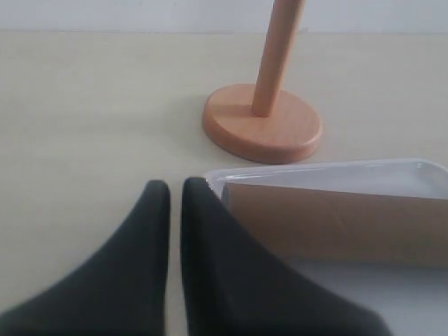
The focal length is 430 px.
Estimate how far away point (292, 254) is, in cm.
31.6
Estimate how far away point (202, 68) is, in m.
0.605
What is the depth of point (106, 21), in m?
0.676
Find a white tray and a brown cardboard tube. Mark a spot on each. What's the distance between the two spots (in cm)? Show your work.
White tray: at (416, 301), depth ≈ 31.8 cm
Brown cardboard tube: at (298, 222), depth ≈ 30.5 cm
Gap in the image plane ≈ 10.7 cm
Depth gap = 31.8 − 30.5 = 1.3 cm
Distance = √(gap in the image plane² + depth gap²) = √(10.7² + 1.3²) = 10.8 cm
